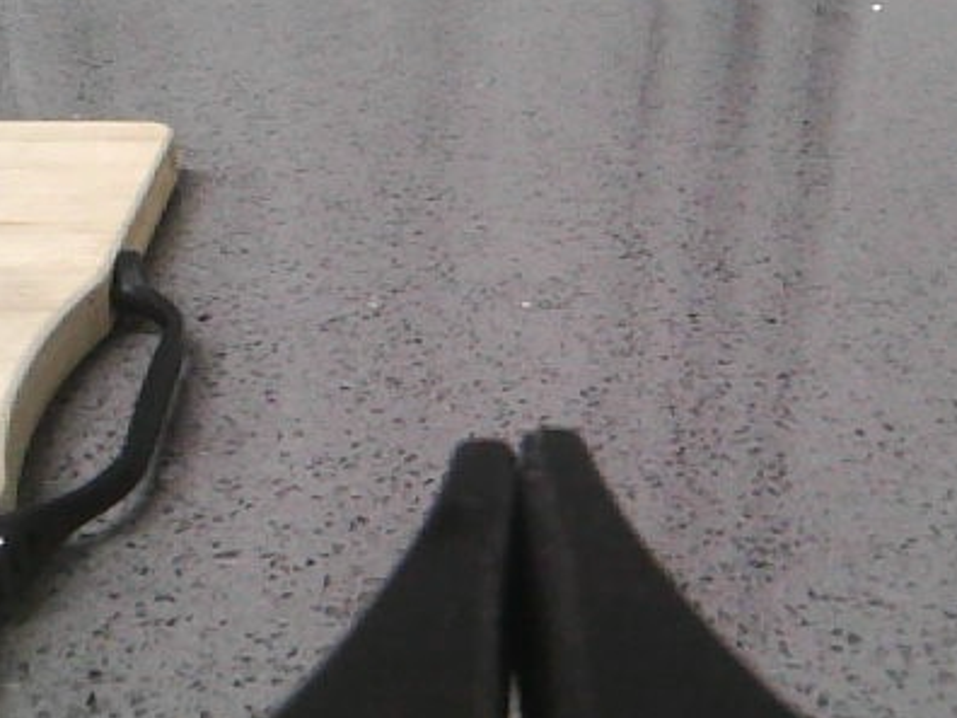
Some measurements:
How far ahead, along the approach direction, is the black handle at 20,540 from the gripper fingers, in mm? 75 millimeters from the fingertips.
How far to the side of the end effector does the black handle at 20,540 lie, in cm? About 8.8 centimeters to the left, I think.
